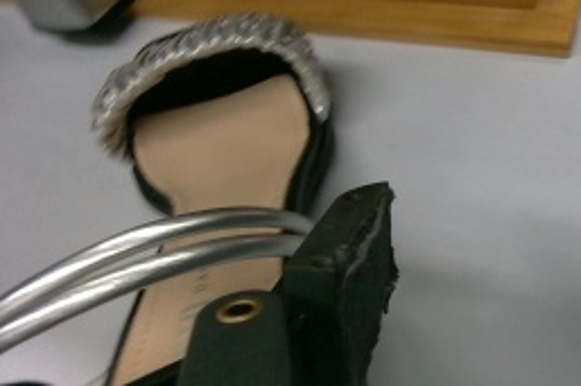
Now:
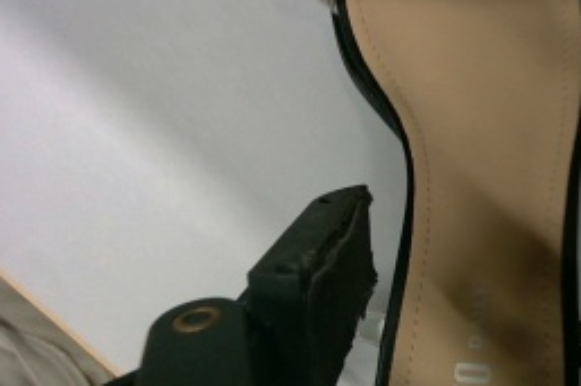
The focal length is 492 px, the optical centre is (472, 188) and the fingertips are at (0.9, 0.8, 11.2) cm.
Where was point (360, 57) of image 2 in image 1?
[149, 181]
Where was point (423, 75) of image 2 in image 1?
[193, 174]
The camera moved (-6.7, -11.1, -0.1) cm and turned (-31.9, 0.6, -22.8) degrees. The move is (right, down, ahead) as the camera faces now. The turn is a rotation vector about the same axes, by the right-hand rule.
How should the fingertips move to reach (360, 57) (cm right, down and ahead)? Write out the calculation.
Same point in image 1: (149, 181)
Lens distortion: small
Corrected for the turn = (149, 181) rotated by (31.9, -0.6, 22.8) degrees = (149, -304)
Disparity in y = -304 - 57 = -361 px
Pixels from centre = -304 - 188 = -492 px
Depth = (focal length * move down - pixels from centre * move ahead) / disparity = (492 * (-11.1) - (-492) * (-0.1)) / (-361) = (-5461.2 - 49.2) / (-361) = -5510.4 / (-361) = 15.3 cm
Right of the camera = (x - centre x) * depth / focal length = (360 - 472) * 15.3 / 492 = -3.5 cm
Down from the camera = (y - centre y) * depth / focal length = (57 - 188) * 15.3 / 492 = -4.1 cm
From the fingertips = (right, down, depth) - fingertips = (-3.5, -4.1, 15.3) - (0.9, 0.8, 11.2) = (-4.4, -4.9, 4.1) cm
Between the fingers? no
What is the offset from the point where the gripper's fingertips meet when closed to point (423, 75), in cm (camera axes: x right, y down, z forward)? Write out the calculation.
Same point in image 1: (193, 174)
Lens distortion: small
Corrected for the turn = (193, 174) rotated by (31.9, -0.6, 22.8) degrees = (206, -288)
Disparity in y = -288 - 75 = -363 px
Pixels from centre = -288 - 188 = -476 px
Depth = (focal length * move down - pixels from centre * move ahead) / disparity = (492 * (-11.1) - (-476) * (-0.1)) / (-363) = (-5461.2 - 47.6) / (-363) = -5508.8 / (-363) = 15.2 cm
Right of the camera = (x - centre x) * depth / focal length = (423 - 472) * 15.2 / 492 = -1.5 cm
Down from the camera = (y - centre y) * depth / focal length = (75 - 188) * 15.2 / 492 = -3.5 cm
From the fingertips = (right, down, depth) - fingertips = (-1.5, -3.5, 15.2) - (0.9, 0.8, 11.2) = (-2.4, -4.3, 4.0) cm
Between the fingers? no
